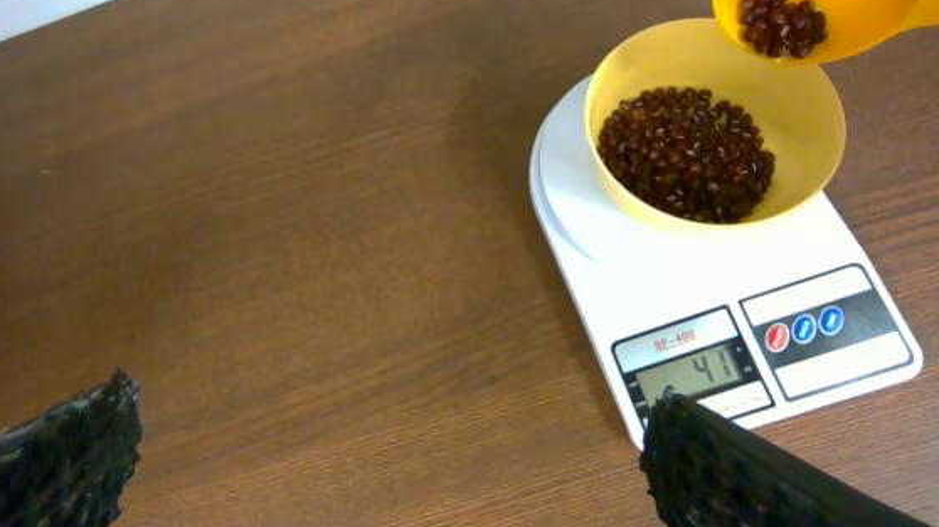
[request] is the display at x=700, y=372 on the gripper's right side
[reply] Yes.
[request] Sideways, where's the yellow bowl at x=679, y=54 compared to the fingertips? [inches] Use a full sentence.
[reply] The left-right offset of the yellow bowl at x=679, y=54 with respect to the end effector is 6.2in to the right.
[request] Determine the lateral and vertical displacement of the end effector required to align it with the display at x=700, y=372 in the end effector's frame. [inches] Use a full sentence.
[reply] Aligning the claw with the display at x=700, y=372 in the gripper frame takes 6.3in to the right and 5.0in down.
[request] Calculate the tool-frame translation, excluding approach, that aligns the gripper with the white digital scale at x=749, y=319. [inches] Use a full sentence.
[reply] The sideways and vertical offset from the gripper's axis to the white digital scale at x=749, y=319 is 7.4in to the right and 4.0in down.
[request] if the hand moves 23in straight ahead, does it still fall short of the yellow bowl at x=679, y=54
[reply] No.
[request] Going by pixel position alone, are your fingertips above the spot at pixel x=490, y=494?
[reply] Yes.
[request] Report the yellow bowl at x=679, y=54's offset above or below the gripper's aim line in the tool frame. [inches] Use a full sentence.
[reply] The up/down offset of the yellow bowl at x=679, y=54 from the tool axis, in the tool frame, is 0.9in up.
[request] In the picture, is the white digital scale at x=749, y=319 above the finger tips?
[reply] Yes.
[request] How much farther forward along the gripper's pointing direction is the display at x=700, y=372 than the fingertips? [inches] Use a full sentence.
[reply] Moving straight along its axis, the tool tip reaches the level of the display at x=700, y=372 after 6.1in.
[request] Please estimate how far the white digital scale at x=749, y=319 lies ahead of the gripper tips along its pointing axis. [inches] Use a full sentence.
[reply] The white digital scale at x=749, y=319 lies ahead of the gripper tips, along the gripper axis, by 6.7in.
